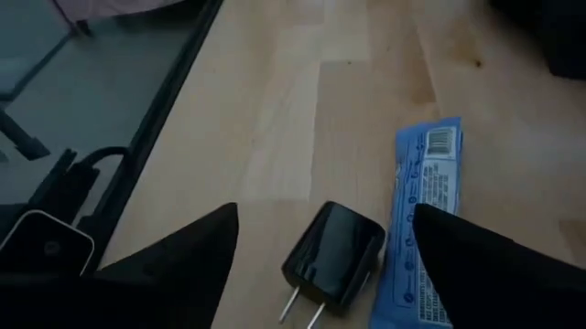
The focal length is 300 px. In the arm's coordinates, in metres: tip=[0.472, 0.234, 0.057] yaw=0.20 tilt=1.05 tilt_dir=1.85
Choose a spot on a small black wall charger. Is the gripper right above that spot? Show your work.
Small black wall charger: at (334, 256)
Where the gripper would land: (327, 243)
Error right in the picture ≈ 0.003 m
Error up in the picture ≈ -0.005 m
Picture right, in the arm's axes = (cos(yaw), sin(yaw)) = (cos(0.20), sin(0.20)) = (0.980, 0.199)
Picture up, in the arm's axes = (-sin(yaw), cos(yaw)) = (-0.199, 0.980)
Move = error right · picture right + error up · picture up = 0.003 · (0.980, 0.199) + (-0.005) · (-0.199, 0.980) = (0.004, -0.004) m
Target = tip + move = (0.472, 0.234) + (0.004, -0.004) = (0.476, 0.230) m
Length of the move = √(0.004² + (-0.004)²) = 0.006 m
Lined up (within 0.02 m)? 0.006 < 0.02, so yes
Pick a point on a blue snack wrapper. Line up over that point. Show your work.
Blue snack wrapper: at (409, 187)
Where the gripper would land: (327, 243)
Error right in the picture ≈ 0.045 m
Error up in the picture ≈ 0.036 m
Picture right, in the arm's axes = (cos(yaw), sin(yaw)) = (cos(0.20), sin(0.20)) = (0.980, 0.199)
Picture up, in the arm's axes = (-sin(yaw), cos(yaw)) = (-0.199, 0.980)
Move = error right · picture right + error up · picture up = 0.045 · (0.980, 0.199) + 0.036 · (-0.199, 0.980) = (0.037, 0.044) m
Target = tip + move = (0.472, 0.234) + (0.037, 0.044) = (0.509, 0.278) m
Length of the move = √(0.037² + 0.044²) = 0.057 m
Lined up before the move (within 0.02 m)? 0.057 ≥ 0.02, so no
